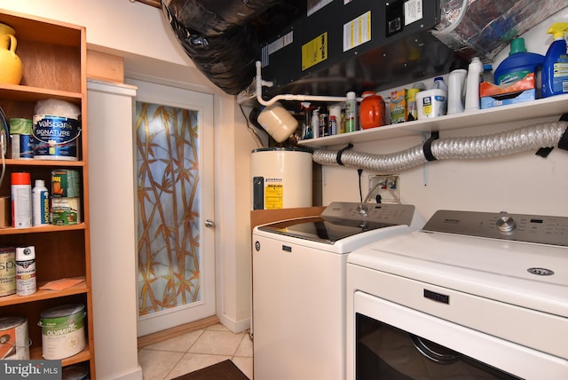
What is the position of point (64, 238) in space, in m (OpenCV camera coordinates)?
(-1.24, 0.27, 1.66)

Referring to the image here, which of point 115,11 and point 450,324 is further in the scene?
point 115,11

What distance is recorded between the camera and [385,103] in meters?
1.84

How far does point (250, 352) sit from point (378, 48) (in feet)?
7.13

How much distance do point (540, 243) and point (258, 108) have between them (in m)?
1.98

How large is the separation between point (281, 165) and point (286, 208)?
0.30 meters

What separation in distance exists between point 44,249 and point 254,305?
120 cm

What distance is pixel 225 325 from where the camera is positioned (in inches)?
101

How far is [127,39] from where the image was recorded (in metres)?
1.80

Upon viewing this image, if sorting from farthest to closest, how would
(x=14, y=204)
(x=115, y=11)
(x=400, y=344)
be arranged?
(x=115, y=11) → (x=14, y=204) → (x=400, y=344)

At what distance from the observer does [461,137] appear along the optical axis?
1.46m

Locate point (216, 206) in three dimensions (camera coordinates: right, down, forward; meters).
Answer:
(-0.61, 0.15, 2.64)

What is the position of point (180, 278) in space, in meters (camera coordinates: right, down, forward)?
(-0.89, 0.76, 2.53)

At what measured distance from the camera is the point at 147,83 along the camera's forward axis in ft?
7.52

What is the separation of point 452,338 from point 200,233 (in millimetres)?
2157

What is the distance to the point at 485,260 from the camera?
0.93 m

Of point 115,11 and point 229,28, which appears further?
point 115,11

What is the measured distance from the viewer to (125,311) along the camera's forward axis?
1832mm

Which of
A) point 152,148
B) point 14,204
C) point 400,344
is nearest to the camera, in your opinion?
point 400,344

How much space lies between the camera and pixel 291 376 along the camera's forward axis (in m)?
1.41

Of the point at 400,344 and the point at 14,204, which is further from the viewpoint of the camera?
the point at 14,204

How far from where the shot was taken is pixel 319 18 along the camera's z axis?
162 cm

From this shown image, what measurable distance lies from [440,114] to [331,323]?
1.09 meters
